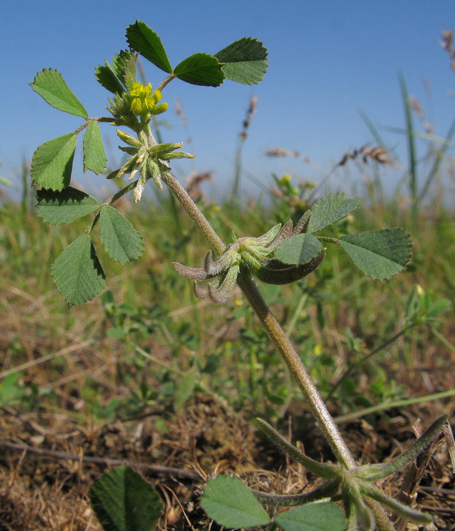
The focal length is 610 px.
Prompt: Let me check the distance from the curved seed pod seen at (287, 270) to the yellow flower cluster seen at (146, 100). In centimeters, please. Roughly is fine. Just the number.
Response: 3

